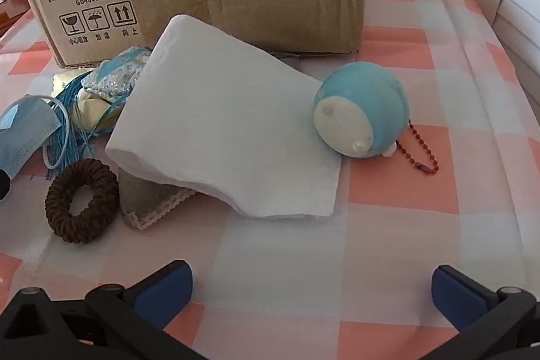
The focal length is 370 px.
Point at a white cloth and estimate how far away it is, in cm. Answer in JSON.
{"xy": [216, 118], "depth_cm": 16.7}
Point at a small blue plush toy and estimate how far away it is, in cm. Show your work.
Location: (360, 104)
Edge pixels: (313, 109), (408, 109)
Span in pixels = 408 - 313 = 95 px
True span: about 4.5 cm
Distance = focal length * true span / span in pixels = 370 * 4.5 / 95 = 17.5 cm
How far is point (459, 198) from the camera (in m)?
0.175
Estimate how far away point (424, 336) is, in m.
0.134
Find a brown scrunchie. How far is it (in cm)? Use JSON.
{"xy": [82, 228], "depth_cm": 15.2}
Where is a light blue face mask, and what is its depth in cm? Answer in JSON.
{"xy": [30, 120], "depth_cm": 16.9}
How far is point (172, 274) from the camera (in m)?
0.124
